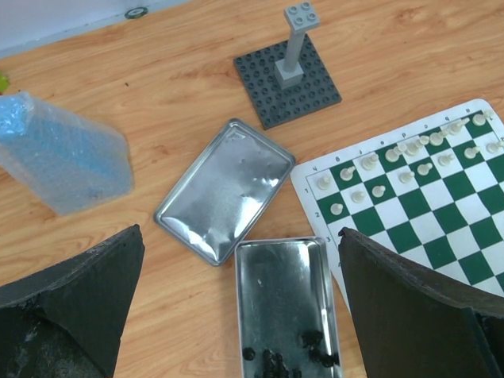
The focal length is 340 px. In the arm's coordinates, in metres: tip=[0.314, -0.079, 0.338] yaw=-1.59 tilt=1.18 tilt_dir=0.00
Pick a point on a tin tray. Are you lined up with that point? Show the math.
Tin tray: at (213, 206)
Spot straight below the gripper: (248, 276)
Offset right in the image ≈ -0.050 m
Offset up in the image ≈ 0.096 m
Image right, in the arm's axes = (cos(yaw), sin(yaw)) = (cos(-1.59), sin(-1.59)) = (-0.019, -1.000)
Image up, in the arm's axes = (-sin(yaw), cos(yaw)) = (1.000, -0.019)
Move = offset right × image right + offset up × image up = -0.050 × (-0.019, -1.000) + 0.096 × (1.000, -0.019) = (0.097, 0.048) m
New position = tip + move = (0.314, -0.079) + (0.097, 0.048) = (0.411, -0.031) m
Length of the move = √(0.097² + 0.048²) = 0.108 m
Lined up (within 0.02 m)? 0.108 ≥ 0.02, so no
